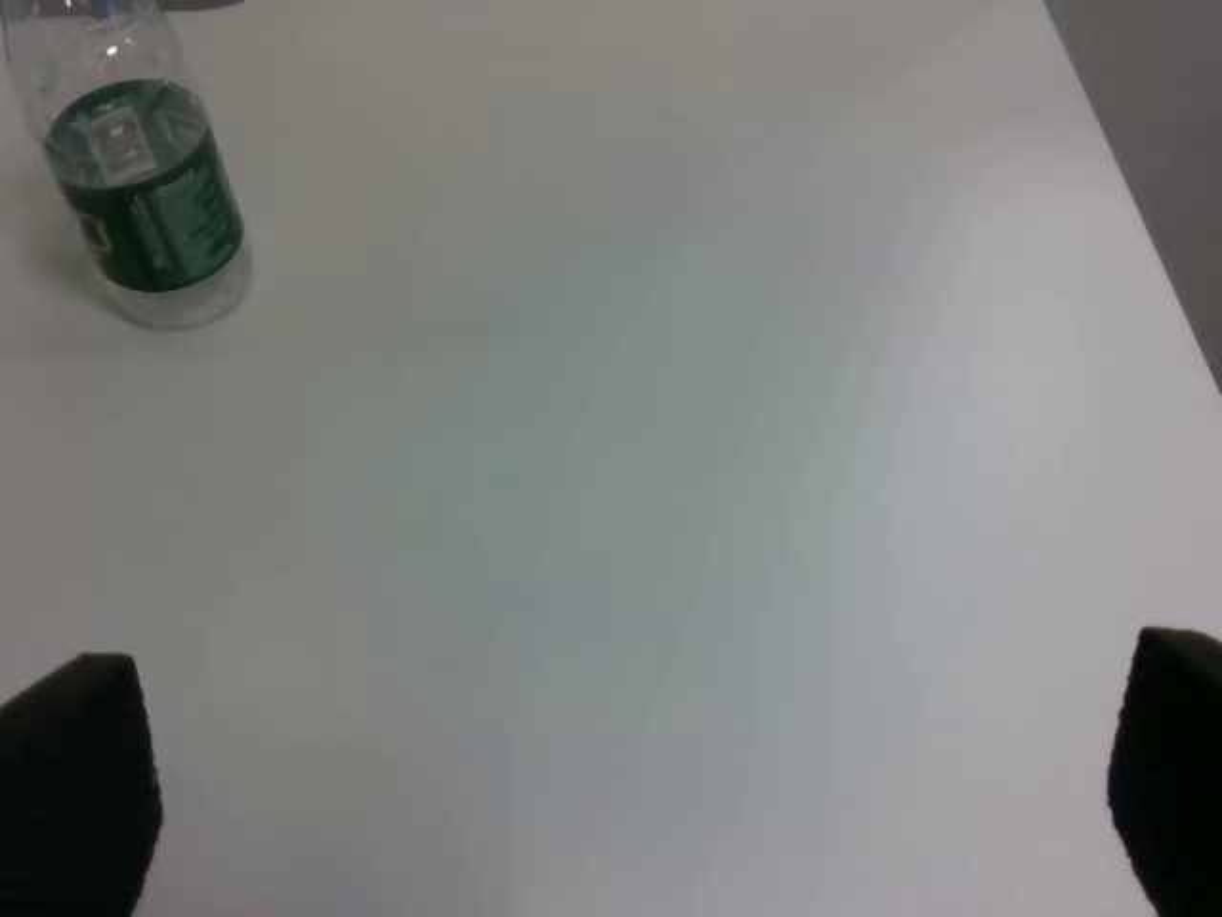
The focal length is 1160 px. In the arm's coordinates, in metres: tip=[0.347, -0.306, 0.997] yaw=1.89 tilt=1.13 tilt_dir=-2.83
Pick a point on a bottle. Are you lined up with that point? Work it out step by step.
Bottle: at (117, 115)
Spot straight below the gripper: below the image
Gap right in the image ≈ -0.148 m
Gap up in the image ≈ 0.270 m
Image right, in the arm's axes = (cos(yaw), sin(yaw)) = (cos(1.89), sin(1.89)) = (-0.314, 0.949)
Image up, in the arm's axes = (-sin(yaw), cos(yaw)) = (-0.949, -0.314)
Move = gap right × image right + gap up × image up = -0.148 × (-0.314, 0.949) + 0.270 × (-0.949, -0.314) = (-0.210, -0.225) m
Goal = tip + move = (0.347, -0.306) + (-0.210, -0.225) = (0.137, -0.531) m
Length of the move = √((-0.210)² + (-0.225)²) = 0.308 m
Lined up (within 0.02 m)? 0.308 ≥ 0.02, so no
